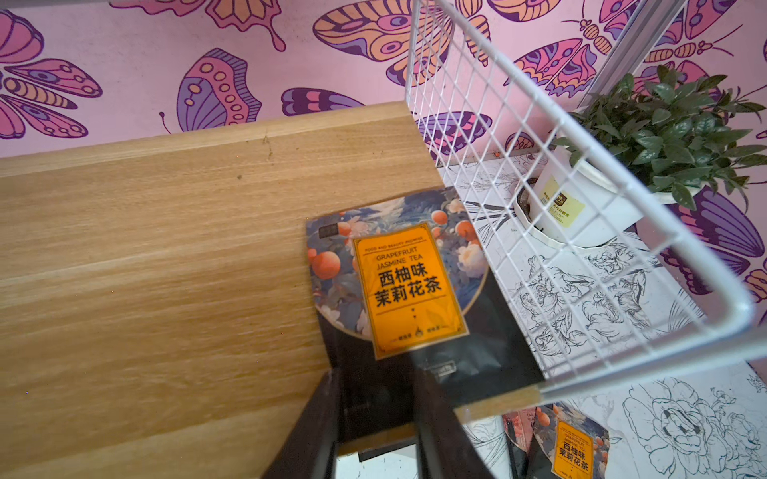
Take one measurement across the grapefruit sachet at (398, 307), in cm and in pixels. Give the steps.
Real span ≈ 7.4 cm
Opposite edges: (320, 332), (495, 277)
Span in pixels = √((495 - 320)² + (332 - 277)²) = 183 px
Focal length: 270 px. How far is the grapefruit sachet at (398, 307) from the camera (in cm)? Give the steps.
Distance from the camera = focal length · real span / span in pixels = 270 · 7.4 / 183 = 10.9 cm
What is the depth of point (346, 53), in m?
0.377
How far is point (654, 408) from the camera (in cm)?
31.6
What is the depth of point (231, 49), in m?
0.345
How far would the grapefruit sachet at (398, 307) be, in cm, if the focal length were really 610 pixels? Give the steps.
Distance from the camera = focal length · real span / span in pixels = 610 · 7.4 / 183 = 24.7 cm
